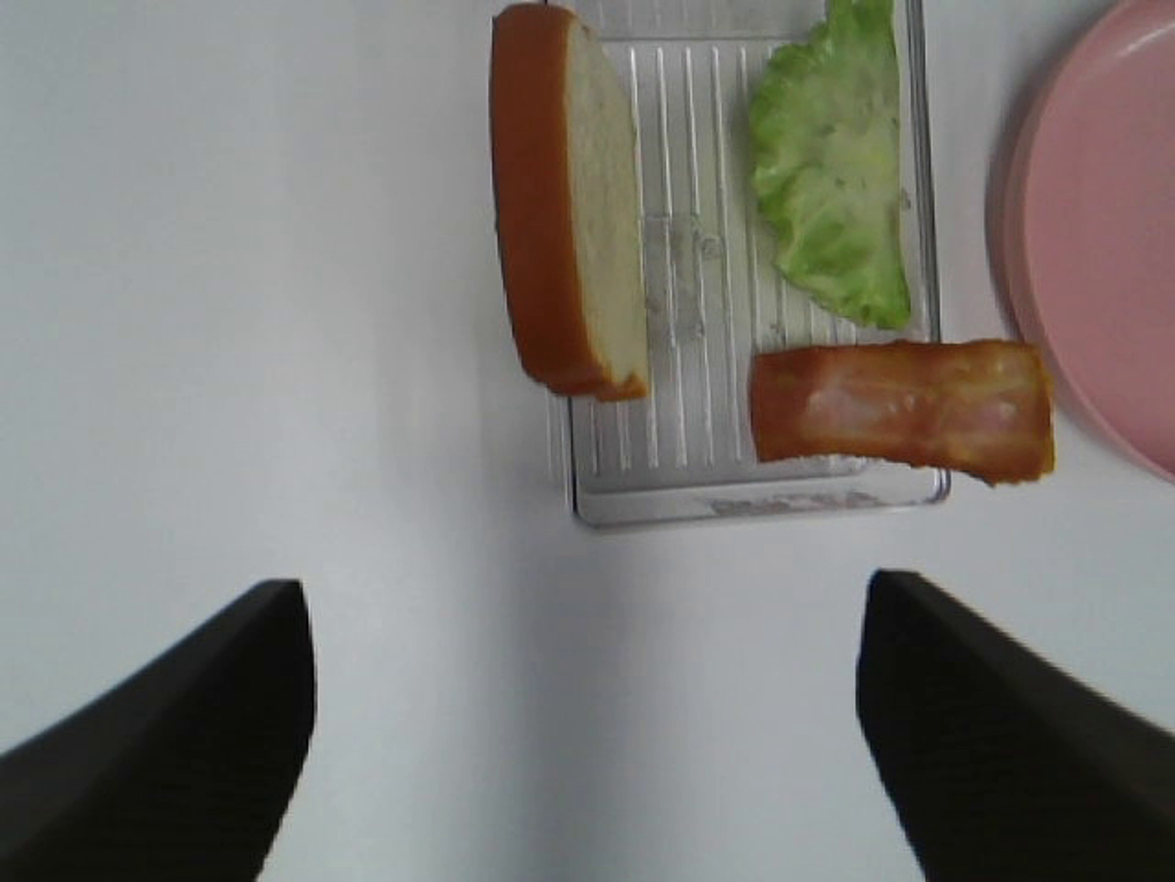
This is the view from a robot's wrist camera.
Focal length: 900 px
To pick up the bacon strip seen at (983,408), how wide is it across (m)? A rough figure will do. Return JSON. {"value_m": 0.04}
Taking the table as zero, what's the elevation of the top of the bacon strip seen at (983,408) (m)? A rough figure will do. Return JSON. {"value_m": 0.09}
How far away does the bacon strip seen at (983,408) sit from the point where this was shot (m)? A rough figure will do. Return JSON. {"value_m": 0.29}
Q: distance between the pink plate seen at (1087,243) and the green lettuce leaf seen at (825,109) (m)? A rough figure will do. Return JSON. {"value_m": 0.14}
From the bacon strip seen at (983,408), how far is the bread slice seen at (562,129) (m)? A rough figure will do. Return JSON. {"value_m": 0.17}
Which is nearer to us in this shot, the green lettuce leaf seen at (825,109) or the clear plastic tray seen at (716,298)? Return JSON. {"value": "green lettuce leaf"}
